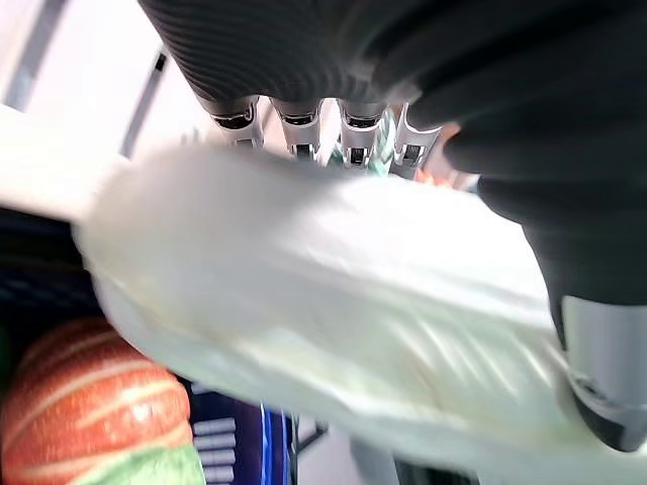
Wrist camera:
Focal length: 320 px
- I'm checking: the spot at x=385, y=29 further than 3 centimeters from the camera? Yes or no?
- Yes
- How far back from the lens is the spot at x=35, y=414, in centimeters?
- 25.2 centimeters
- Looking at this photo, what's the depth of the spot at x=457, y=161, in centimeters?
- 7.1 centimeters
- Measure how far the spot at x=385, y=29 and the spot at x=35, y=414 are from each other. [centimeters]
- 35.4 centimeters
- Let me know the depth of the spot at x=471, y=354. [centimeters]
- 11.2 centimeters
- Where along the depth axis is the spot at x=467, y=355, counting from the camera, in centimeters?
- 11.2 centimeters
